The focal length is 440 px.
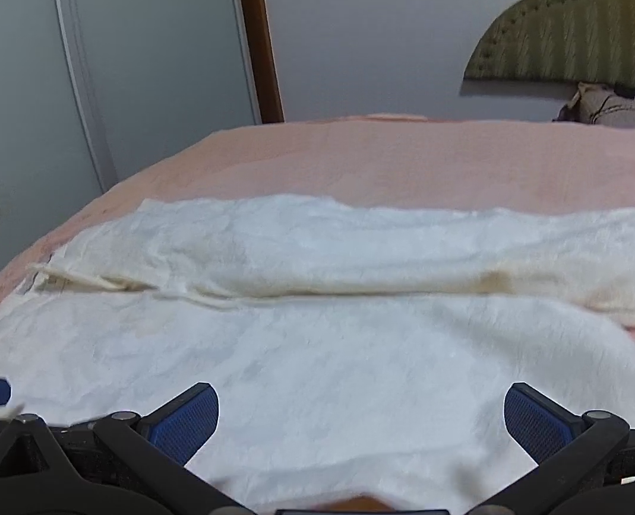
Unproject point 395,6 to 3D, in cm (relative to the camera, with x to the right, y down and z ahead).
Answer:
(24.7, -89.4, 136.1)

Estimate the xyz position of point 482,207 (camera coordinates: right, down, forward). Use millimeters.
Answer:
(157, -49, 400)

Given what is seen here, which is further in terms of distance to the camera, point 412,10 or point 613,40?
point 412,10

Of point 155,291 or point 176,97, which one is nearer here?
point 155,291

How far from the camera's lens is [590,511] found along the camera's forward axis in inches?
1.84

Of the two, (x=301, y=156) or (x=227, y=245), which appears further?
(x=301, y=156)

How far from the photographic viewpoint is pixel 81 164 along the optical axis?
1.013m

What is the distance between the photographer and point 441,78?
140.7 centimetres

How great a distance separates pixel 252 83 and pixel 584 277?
5.384ft

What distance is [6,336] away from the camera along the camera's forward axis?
0.361 meters

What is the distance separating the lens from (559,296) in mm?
262

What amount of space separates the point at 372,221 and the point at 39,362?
0.328 m

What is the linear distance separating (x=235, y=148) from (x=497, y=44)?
3.283 feet

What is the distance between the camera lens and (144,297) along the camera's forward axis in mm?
354

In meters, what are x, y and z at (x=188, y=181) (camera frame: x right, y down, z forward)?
(-0.199, -0.117, 0.648)

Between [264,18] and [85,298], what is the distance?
5.134 feet

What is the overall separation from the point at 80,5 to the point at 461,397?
129.3 centimetres

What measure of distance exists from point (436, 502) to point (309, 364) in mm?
118

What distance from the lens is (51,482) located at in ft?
0.187

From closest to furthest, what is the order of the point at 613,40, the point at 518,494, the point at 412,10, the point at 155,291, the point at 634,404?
the point at 518,494, the point at 634,404, the point at 155,291, the point at 613,40, the point at 412,10

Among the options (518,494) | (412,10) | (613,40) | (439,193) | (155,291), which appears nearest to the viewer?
(518,494)

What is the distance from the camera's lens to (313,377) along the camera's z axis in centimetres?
24.9

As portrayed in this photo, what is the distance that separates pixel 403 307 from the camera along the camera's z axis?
28.4 cm
